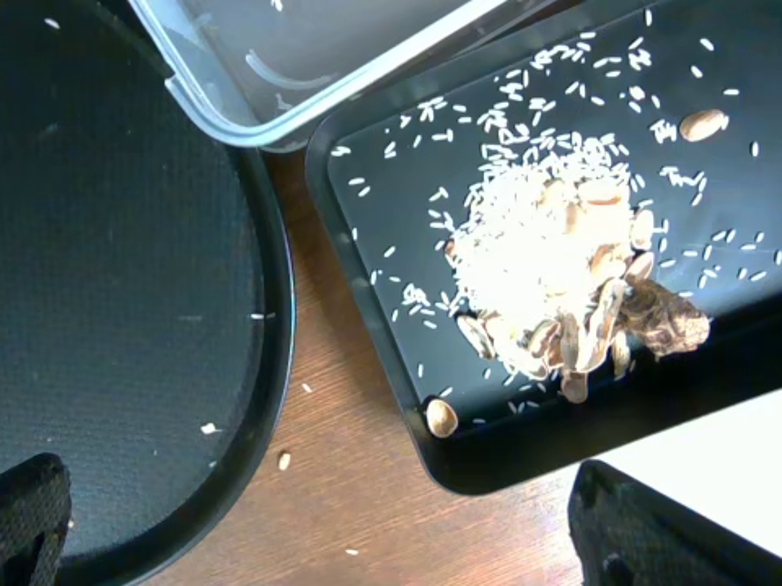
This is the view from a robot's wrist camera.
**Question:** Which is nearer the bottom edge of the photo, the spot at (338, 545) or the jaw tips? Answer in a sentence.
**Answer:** The spot at (338, 545) is closer to the bottom edge than the jaw tips.

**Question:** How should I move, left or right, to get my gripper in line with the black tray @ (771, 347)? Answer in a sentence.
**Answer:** To bring the tool in line with the black tray @ (771, 347), nudge it right.

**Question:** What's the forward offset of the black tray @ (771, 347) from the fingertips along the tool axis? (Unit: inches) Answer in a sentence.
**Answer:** Along the tool axis, the black tray @ (771, 347) sits beyond the tool tip by 5.9 inches.

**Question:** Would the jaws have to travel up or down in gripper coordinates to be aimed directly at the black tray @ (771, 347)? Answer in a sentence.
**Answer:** In the gripper frame, the vertical direction toward the black tray @ (771, 347) is down.

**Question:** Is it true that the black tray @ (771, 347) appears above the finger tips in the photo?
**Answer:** Yes.

